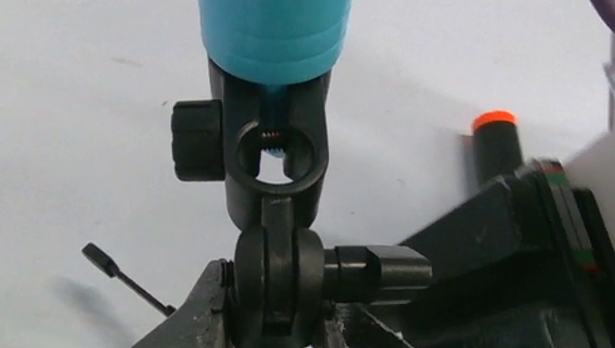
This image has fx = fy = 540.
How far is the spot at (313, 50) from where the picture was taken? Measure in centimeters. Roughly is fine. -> 12 centimetres
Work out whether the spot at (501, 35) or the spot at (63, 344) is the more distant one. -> the spot at (501, 35)
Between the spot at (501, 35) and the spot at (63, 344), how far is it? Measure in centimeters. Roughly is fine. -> 43 centimetres
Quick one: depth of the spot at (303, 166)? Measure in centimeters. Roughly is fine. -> 12 centimetres
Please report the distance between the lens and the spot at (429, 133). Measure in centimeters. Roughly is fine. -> 43 centimetres
